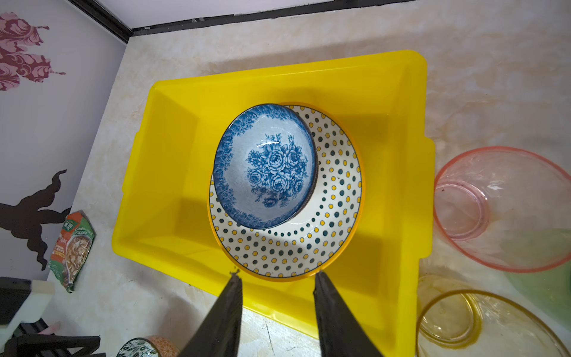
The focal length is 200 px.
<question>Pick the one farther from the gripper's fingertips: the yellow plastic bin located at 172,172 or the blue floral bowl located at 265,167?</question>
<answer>The yellow plastic bin</answer>
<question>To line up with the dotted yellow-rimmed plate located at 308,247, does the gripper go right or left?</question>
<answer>Right</answer>
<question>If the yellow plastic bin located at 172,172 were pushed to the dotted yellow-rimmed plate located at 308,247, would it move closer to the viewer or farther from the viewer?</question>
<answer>Closer</answer>
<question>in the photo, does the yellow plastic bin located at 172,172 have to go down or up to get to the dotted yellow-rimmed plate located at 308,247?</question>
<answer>Down</answer>
